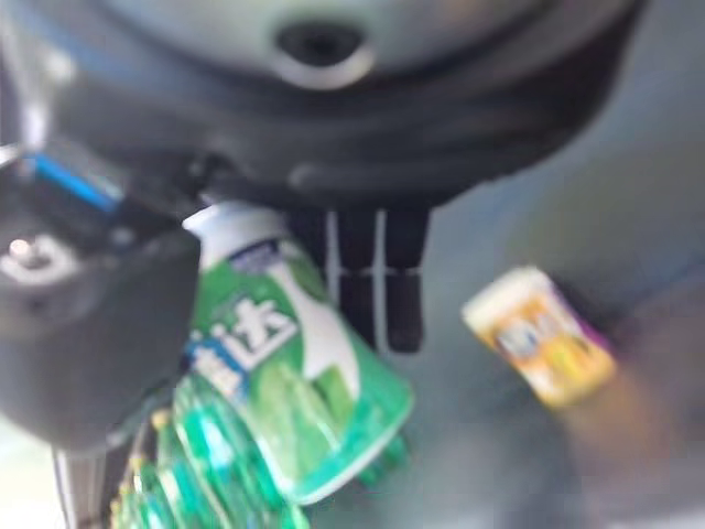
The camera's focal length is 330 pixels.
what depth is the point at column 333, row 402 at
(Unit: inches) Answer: 3.2in
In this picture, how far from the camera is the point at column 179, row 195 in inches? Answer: 2.4in
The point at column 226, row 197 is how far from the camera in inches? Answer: 2.8in
